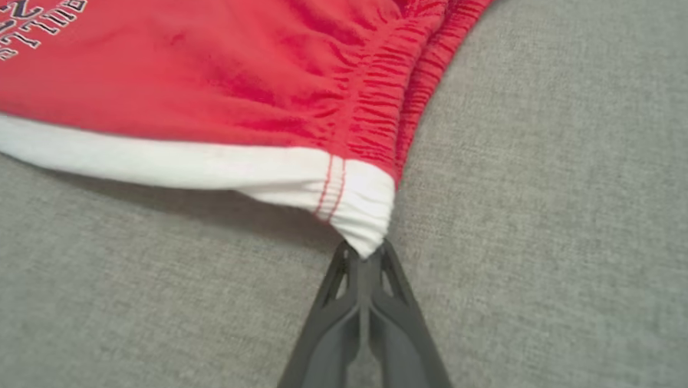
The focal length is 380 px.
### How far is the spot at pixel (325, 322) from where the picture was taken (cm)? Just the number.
7.5

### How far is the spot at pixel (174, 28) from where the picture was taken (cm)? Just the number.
17.9

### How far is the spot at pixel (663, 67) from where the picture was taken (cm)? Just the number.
14.9

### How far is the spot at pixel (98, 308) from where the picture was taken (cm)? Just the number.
11.5

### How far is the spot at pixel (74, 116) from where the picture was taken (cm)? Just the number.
15.6

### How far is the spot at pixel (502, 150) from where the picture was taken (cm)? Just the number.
13.0

